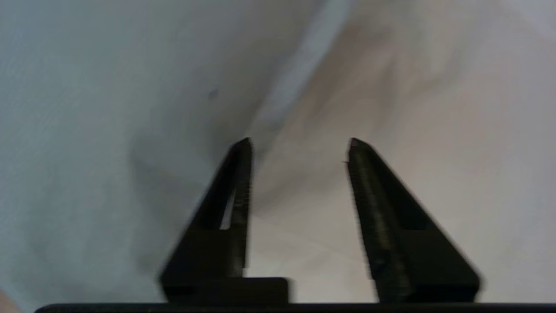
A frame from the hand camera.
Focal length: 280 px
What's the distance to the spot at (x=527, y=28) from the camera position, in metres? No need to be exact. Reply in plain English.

Looking through the camera, the spot at (x=527, y=28) is about 0.18 m away.

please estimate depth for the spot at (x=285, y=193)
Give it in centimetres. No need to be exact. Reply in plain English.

The distance from the camera to the spot at (x=285, y=193) is 21 cm.

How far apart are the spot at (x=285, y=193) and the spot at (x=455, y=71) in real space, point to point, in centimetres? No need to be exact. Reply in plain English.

Straight-line distance, the spot at (x=285, y=193) to the spot at (x=455, y=71): 15 cm.

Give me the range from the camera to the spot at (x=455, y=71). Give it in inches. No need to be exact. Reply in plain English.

Along the camera's viewing axis, the spot at (x=455, y=71) is 7 in out.

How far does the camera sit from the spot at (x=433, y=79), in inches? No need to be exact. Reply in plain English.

The range from the camera to the spot at (x=433, y=79) is 8 in.

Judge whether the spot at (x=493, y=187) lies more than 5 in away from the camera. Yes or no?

Yes.

